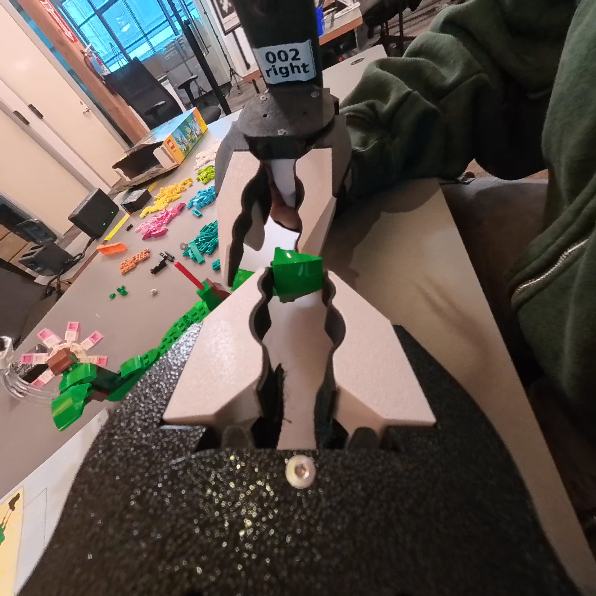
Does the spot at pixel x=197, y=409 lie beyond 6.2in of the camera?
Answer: Nope.
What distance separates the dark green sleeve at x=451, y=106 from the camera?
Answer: Approximately 9in.
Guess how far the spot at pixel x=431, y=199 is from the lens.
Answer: Approximately 9in.
